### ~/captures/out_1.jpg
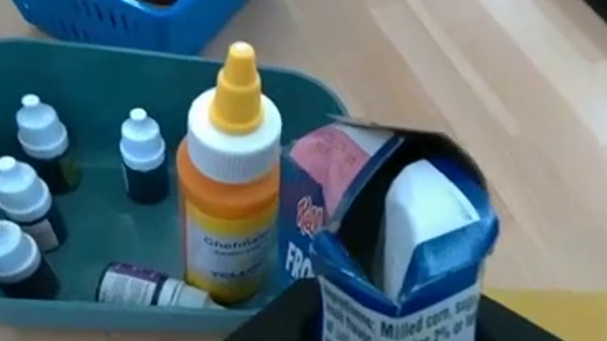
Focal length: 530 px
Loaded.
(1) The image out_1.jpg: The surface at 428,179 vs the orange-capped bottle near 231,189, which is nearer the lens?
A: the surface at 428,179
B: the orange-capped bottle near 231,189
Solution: A: the surface at 428,179
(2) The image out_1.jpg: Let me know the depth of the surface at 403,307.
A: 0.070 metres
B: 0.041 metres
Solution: A: 0.070 metres
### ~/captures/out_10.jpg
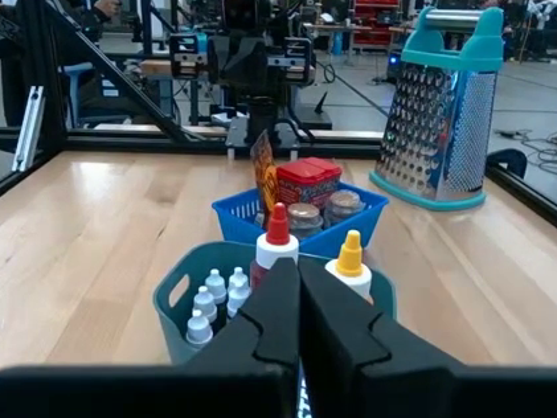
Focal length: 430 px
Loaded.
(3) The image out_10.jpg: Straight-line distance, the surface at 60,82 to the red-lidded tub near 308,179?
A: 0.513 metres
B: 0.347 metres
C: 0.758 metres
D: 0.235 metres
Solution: A: 0.513 metres
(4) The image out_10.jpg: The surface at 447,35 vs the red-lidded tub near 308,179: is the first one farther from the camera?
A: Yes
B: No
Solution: A: Yes
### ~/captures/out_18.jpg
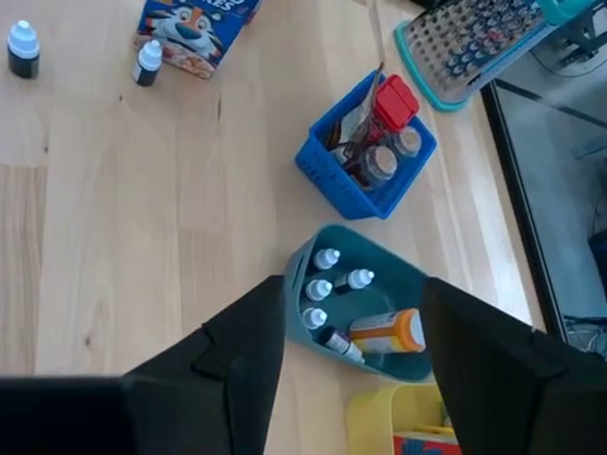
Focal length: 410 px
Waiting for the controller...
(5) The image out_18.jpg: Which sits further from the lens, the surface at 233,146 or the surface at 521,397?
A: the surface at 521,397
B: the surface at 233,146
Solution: B: the surface at 233,146
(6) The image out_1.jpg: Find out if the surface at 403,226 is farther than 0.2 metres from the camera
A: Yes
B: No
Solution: B: No
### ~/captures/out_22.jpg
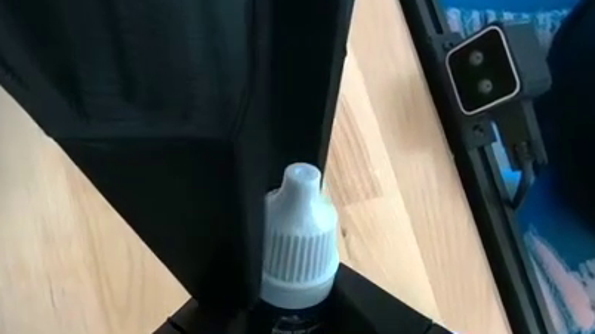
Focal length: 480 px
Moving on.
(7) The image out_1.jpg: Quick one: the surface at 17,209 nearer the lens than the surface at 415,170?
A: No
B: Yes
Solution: A: No
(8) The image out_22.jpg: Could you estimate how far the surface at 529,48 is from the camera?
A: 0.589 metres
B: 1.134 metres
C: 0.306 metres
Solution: C: 0.306 metres
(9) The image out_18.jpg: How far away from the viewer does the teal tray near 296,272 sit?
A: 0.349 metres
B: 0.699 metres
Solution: A: 0.349 metres
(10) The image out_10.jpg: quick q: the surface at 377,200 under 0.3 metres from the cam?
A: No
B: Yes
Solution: A: No
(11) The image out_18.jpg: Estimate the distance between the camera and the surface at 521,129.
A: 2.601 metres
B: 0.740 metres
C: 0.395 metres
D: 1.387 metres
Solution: A: 2.601 metres
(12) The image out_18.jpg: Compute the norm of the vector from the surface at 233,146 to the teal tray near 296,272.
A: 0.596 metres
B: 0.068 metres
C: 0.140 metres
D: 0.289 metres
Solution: C: 0.140 metres
